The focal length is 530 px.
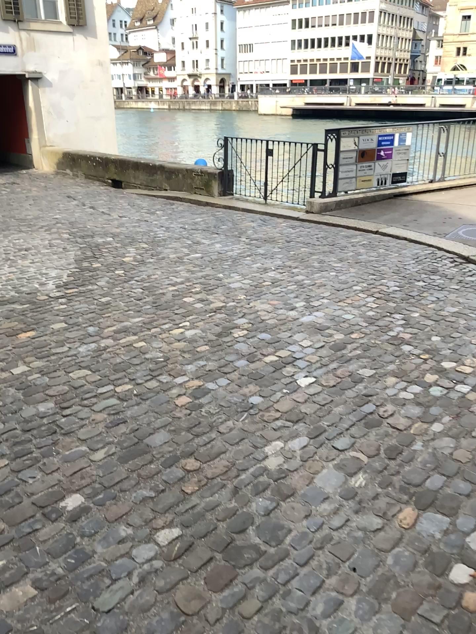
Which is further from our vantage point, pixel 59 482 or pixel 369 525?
pixel 59 482

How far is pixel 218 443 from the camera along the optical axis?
245 centimetres

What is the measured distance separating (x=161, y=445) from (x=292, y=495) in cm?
65

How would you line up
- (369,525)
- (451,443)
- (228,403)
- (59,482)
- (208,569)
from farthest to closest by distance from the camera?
(228,403) > (451,443) > (59,482) > (369,525) > (208,569)

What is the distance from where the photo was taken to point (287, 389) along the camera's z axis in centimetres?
293

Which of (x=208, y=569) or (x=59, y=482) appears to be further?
(x=59, y=482)

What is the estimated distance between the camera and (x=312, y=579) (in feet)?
5.75

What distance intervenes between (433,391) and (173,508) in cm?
162

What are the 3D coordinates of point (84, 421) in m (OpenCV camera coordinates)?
(-0.75, 0.55, 2.60)

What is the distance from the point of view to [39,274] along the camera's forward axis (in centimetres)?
483

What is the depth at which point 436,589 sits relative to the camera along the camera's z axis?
172cm

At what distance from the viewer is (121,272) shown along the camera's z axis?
4914 millimetres

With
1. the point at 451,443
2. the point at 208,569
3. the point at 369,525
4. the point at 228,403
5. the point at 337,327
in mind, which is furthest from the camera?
the point at 337,327

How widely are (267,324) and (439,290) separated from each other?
1741 millimetres

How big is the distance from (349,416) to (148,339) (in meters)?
1.48

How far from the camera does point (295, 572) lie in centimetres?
178

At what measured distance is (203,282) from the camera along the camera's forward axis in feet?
15.4

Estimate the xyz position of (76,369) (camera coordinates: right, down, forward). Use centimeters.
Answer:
(-95, 35, 312)

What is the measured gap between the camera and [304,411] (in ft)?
8.93

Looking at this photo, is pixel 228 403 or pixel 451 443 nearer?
pixel 451 443

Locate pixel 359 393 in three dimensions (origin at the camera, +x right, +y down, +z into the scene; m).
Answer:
(0.67, 0.46, 2.90)

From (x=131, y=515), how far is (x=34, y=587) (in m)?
0.41

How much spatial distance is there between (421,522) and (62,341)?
245cm
